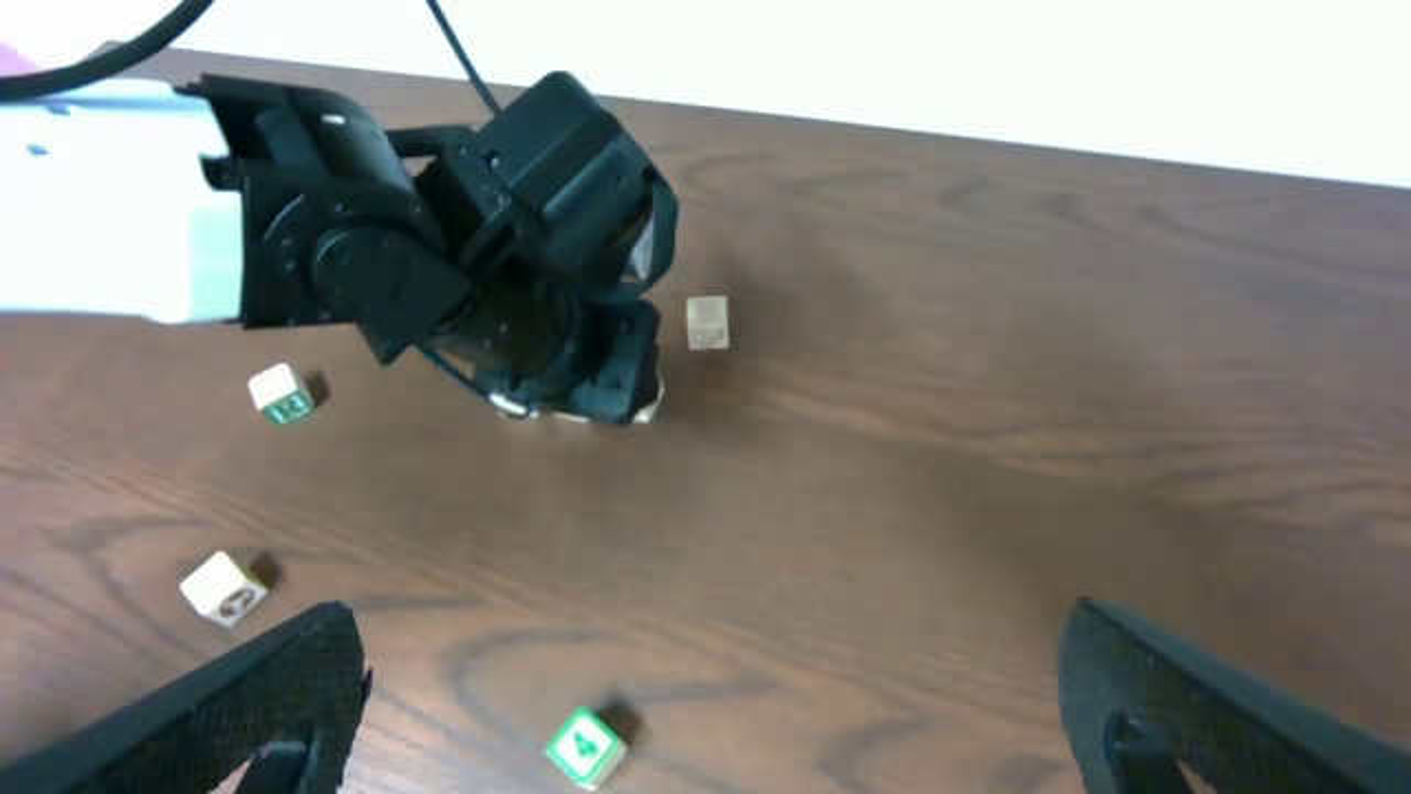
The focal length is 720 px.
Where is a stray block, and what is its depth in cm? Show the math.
Location: (281, 395)
Endpoints: (269, 371), (293, 420)
Size in the image = sqrt((293 - 269)^2 + (420 - 371)^2) = 55 px
True size ≈ 4.1 cm
Depth = focal length * true size / size in the image = 720 * 4.1 / 55 = 53.7 cm
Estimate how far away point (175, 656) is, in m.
0.456
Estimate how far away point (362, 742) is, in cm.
41.9
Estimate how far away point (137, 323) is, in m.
0.618
